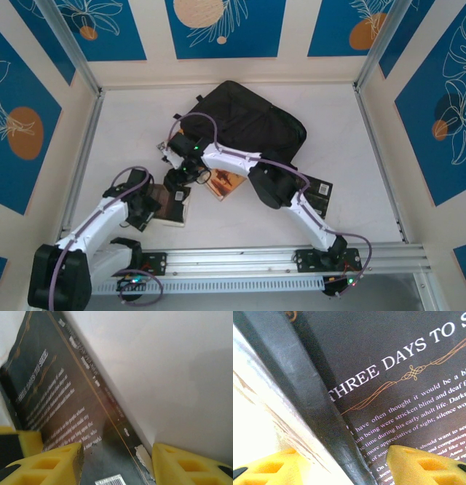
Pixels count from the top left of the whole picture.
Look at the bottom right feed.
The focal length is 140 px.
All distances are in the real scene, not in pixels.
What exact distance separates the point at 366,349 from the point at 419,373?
0.091 ft

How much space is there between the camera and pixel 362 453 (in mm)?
80

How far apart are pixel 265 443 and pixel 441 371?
100 millimetres

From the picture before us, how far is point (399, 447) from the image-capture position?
3.25 inches

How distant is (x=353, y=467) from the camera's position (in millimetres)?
72

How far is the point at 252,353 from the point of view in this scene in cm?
4.4

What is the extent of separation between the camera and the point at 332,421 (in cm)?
6.1

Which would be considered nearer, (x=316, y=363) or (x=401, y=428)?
(x=316, y=363)

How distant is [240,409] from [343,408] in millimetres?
52

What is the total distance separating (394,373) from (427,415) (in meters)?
0.03

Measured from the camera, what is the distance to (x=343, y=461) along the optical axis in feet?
0.22

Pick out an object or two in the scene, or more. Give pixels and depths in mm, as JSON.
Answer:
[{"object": "dark book", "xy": [396, 383], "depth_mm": 65}]

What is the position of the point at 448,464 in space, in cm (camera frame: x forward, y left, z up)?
(6.4, -4.4, -3.1)

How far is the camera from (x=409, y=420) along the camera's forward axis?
75 mm

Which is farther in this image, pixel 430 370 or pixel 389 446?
pixel 389 446

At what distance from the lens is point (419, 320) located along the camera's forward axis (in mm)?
56

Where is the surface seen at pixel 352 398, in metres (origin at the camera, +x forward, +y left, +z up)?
(0.065, -0.001, -0.001)
